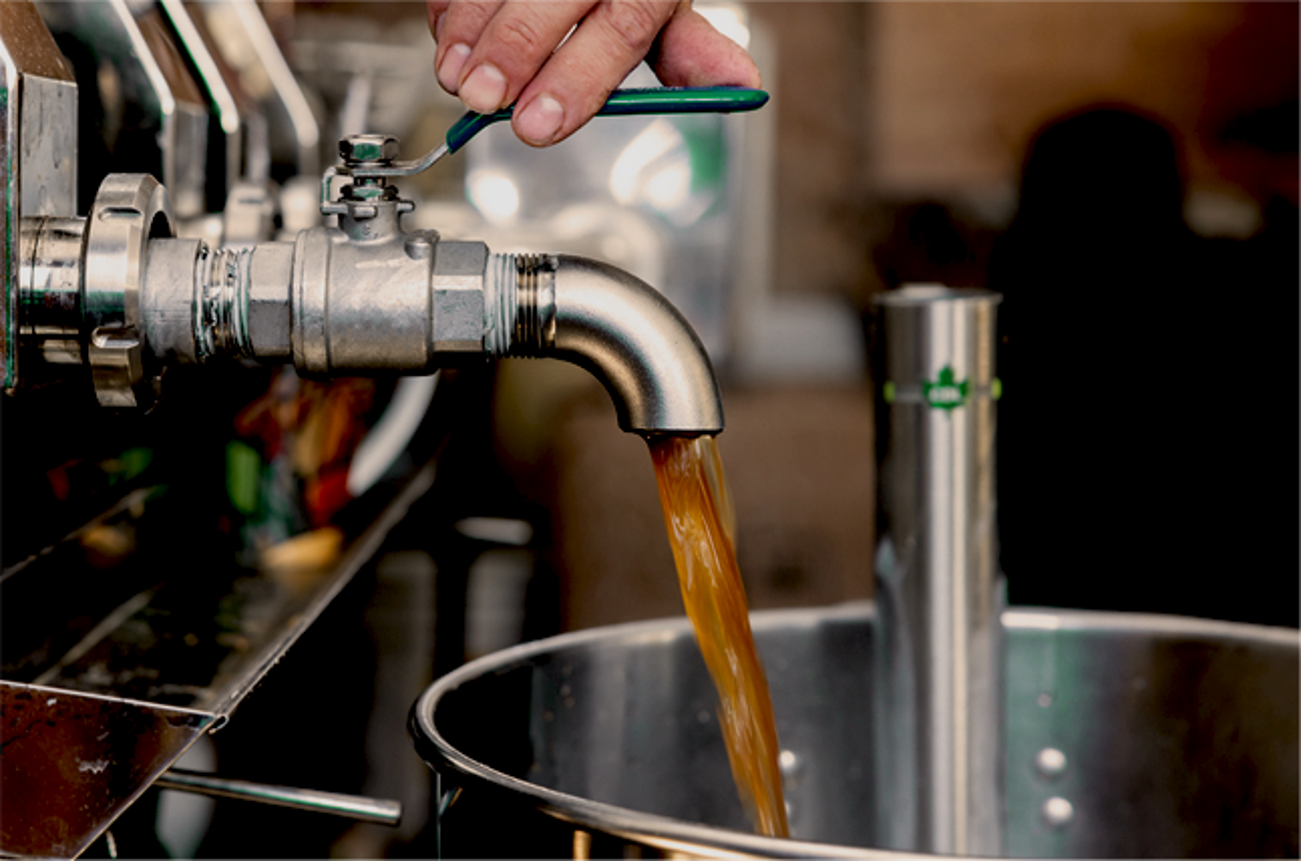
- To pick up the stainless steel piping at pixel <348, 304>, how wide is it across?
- 7.2cm
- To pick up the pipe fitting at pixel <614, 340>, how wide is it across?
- 3.2cm
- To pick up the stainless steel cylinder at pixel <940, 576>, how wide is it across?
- 4.4cm
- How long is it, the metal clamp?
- 6.8cm
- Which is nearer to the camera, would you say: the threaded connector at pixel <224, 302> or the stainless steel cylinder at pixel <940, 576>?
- the threaded connector
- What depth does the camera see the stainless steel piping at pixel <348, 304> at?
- 56.7cm
